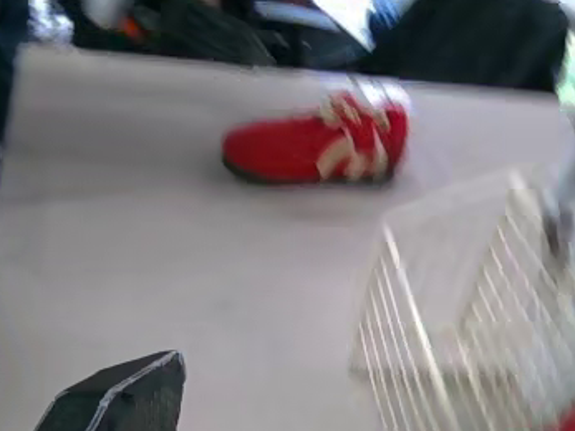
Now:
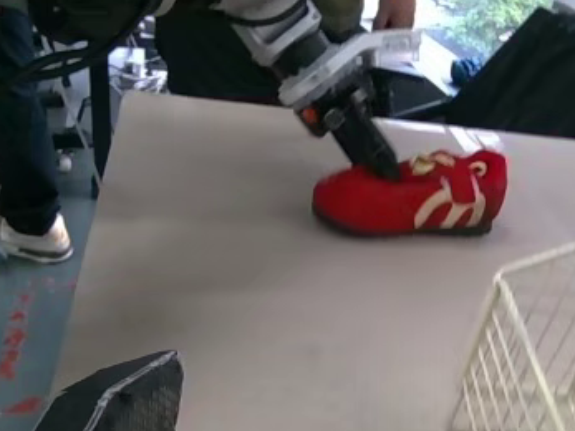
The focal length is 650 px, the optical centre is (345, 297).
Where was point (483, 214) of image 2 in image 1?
[383, 163]
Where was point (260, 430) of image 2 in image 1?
hidden
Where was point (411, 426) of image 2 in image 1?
[316, 366]
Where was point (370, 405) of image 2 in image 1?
[278, 348]
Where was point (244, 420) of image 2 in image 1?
hidden
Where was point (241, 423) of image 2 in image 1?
hidden
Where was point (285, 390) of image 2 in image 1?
[198, 338]
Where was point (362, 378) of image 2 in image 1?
[270, 324]
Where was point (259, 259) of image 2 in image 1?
[170, 214]
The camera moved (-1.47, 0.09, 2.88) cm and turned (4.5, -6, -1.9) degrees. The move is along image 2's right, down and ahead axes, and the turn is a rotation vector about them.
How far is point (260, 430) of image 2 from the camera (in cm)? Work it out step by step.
Match in image 1: hidden, so can't triangulate
Depth by eye ~ 33.5 cm
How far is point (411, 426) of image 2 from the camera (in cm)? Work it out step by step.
Match in image 1: (316, 366)
Lens distortion: small
Corrected for the turn = (316, 366) rotated by (-4.5, 6, 1.9) degrees = (381, 418)
Parallax in x = 381 - 411 = -30 px
Pixels from centre = 381 - 345 = 36 px
Depth = (focal length * move right - pixels from centre * move ahead) / parallax = (650 * (-1.47) - 36 * 2.88) / (-30) = (-955.5 - 103.68) / (-30) = -1059.18 / (-30) = 35.3 cm
